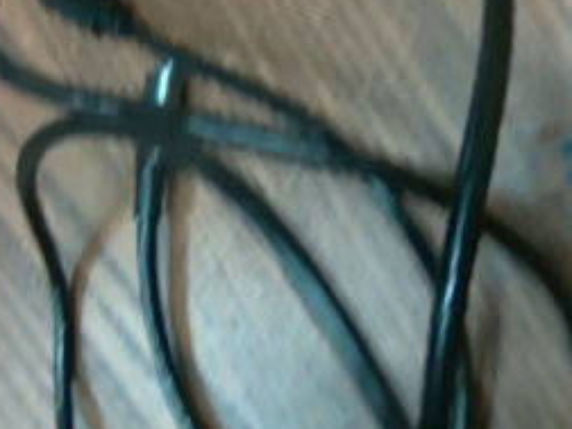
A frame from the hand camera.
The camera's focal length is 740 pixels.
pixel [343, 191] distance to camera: 0.17 m
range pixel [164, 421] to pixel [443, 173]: 0.10 m
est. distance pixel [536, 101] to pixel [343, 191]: 0.05 m
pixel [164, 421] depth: 0.19 m
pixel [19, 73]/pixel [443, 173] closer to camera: pixel [443, 173]
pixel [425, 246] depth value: 0.16 m
